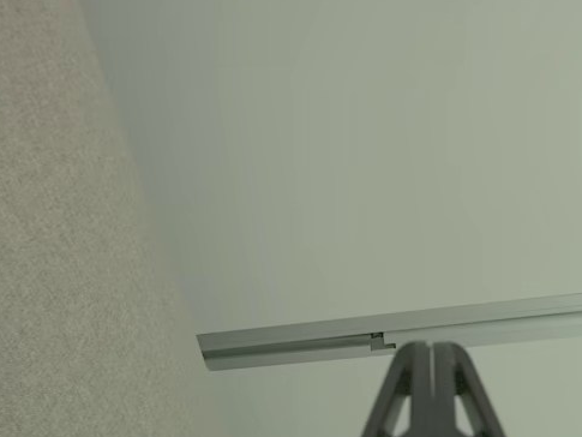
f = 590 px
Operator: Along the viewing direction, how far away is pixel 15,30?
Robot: The camera is 31.8 centimeters from pixel 15,30.
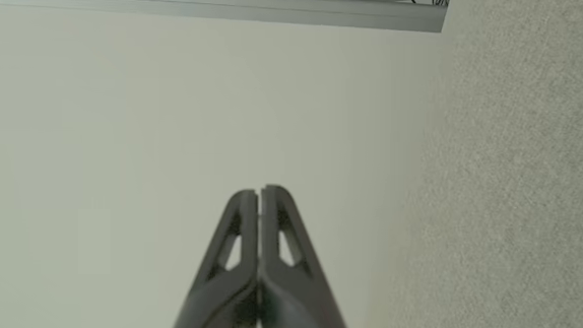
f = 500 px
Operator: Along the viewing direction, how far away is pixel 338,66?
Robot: The camera is 73.2 centimeters from pixel 338,66.
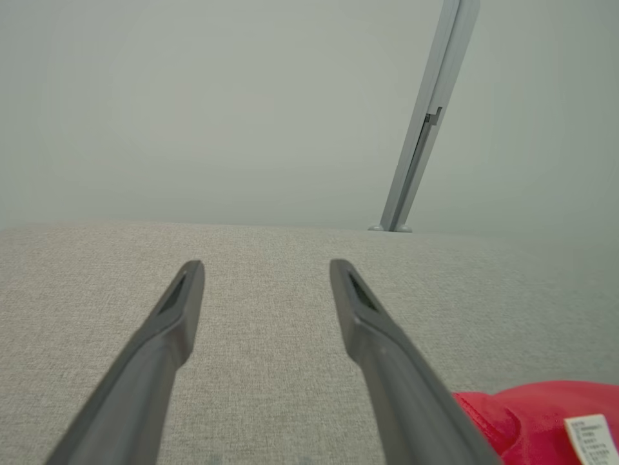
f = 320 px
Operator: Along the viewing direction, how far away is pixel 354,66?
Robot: The camera is 60.1 centimeters from pixel 354,66.
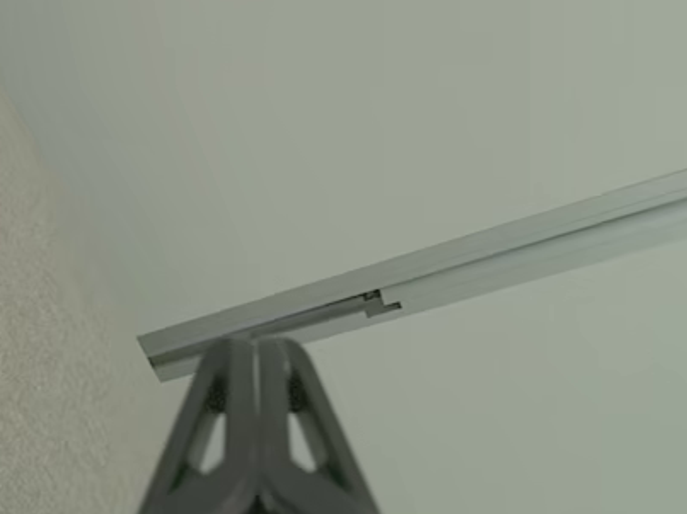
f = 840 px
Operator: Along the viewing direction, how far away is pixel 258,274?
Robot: The camera is 79.9 centimeters from pixel 258,274.
